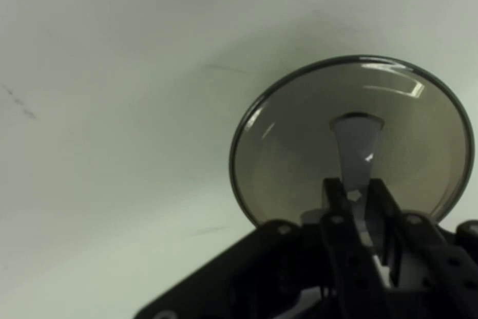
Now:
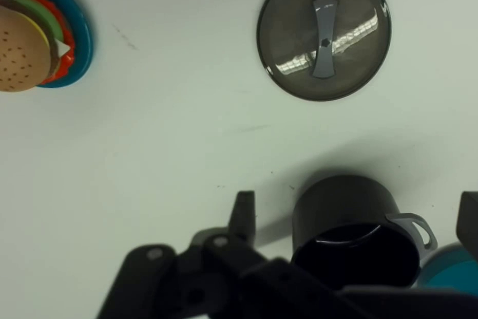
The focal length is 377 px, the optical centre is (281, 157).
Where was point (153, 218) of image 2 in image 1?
out of view
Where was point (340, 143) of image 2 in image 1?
hidden
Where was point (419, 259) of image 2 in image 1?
out of view
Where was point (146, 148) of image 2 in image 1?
[51, 258]
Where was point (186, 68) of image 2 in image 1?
[107, 145]
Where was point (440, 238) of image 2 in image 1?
out of view
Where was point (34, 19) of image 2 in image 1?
out of view
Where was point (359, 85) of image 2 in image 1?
hidden
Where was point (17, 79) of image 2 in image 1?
out of view
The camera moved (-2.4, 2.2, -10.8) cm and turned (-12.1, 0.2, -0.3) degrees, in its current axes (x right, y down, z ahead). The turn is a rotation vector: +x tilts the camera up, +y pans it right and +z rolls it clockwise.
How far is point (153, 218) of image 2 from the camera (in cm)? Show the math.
Match in image 1: out of view, so can't triangulate
Depth by eye ≈ 41.8 cm
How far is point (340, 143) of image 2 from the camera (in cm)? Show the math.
Match in image 1: hidden, so can't triangulate
Depth by eye ≈ 36.9 cm
